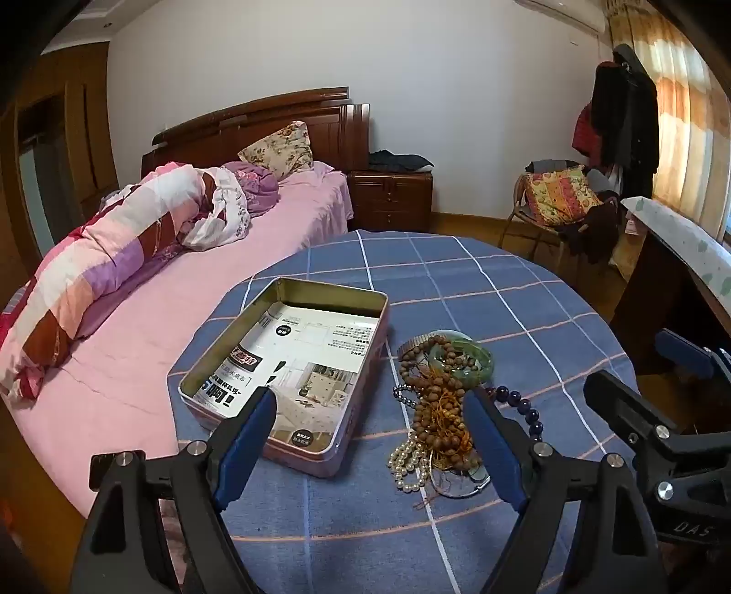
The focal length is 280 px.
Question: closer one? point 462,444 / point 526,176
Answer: Point 462,444.

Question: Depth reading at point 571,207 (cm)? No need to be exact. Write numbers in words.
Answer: One hundred nine centimetres.

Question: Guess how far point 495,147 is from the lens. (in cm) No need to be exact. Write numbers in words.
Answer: One hundred seventy-one centimetres.

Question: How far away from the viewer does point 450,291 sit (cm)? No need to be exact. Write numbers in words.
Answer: Thirty-nine centimetres.

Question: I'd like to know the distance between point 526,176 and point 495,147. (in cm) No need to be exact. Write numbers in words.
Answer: Sixty-five centimetres.

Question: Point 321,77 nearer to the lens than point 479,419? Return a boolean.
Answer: False

